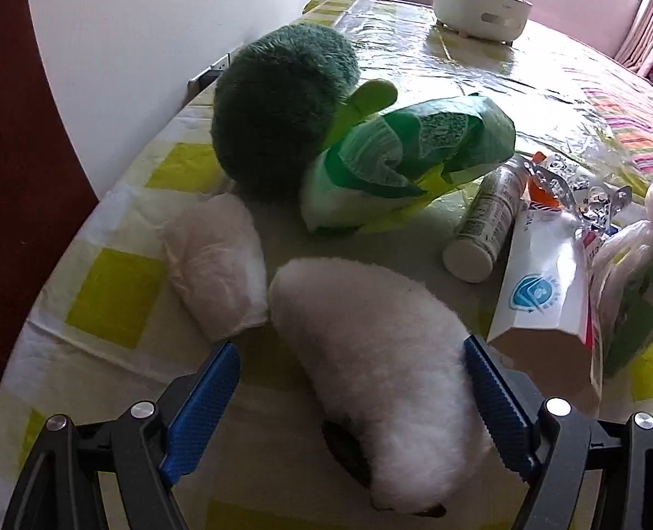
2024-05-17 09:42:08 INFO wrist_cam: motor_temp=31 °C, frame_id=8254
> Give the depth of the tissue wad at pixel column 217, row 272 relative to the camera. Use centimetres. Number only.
12.7
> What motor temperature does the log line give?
The log line gives a motor temperature of 31 °C.
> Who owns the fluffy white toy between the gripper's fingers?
The photo can't tell me who owns it.
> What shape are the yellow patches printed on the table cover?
They are squares, as in a checked pattern.
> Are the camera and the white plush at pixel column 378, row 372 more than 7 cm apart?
Yes
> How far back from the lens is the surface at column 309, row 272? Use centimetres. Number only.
11.9
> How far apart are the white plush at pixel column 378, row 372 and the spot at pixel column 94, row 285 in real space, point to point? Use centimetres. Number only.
16.1
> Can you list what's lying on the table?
There's a white plush, a dark green fuzzy object, a green and white packet, a white crumpled wad, a white cylindrical container, a white box with a blue logo, some shiny wrapping and a white object at the back.
